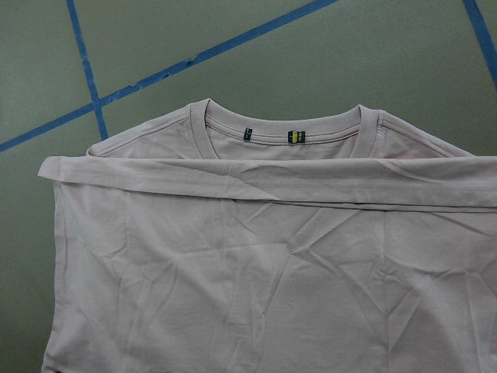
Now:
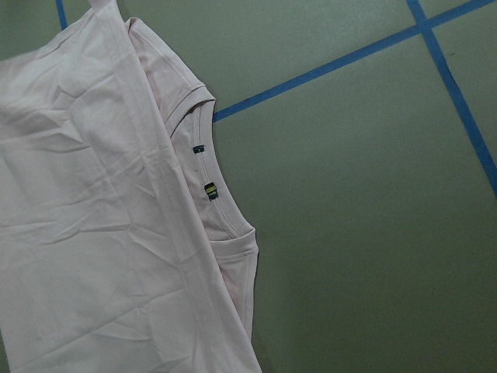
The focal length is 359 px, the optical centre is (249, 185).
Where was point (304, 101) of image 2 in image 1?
[314, 30]
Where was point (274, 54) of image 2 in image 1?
out of view
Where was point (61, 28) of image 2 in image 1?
out of view
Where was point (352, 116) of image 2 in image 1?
[366, 46]
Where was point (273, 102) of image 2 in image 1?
[282, 31]
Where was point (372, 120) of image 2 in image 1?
[386, 50]
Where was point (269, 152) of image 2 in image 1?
[276, 86]
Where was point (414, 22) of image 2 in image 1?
out of view
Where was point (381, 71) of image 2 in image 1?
out of view
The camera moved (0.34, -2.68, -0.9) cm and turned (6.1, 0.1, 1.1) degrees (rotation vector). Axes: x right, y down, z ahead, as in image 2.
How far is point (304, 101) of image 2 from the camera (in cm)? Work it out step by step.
Same point in image 1: (314, 30)
Lens distortion: small
Corrected for the turn = (314, 30) rotated by (-6.1, -0.1, -1.1) degrees = (308, 72)
Parallax in y = 72 - 101 = -29 px
Pixels from centre = 72 - 185 = -113 px
Depth = (focal length * move down - pixels from centre * move ahead) / parallax = (359 * (-2.68) - (-113) * (-0.9)) / (-29) = (-962.12 - 101.7) / (-29) = -1063.82 / (-29) = 36.7 cm
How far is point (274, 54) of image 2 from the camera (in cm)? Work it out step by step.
Same point in image 1: out of view, so can't triangulate
Depth: about 39.2 cm
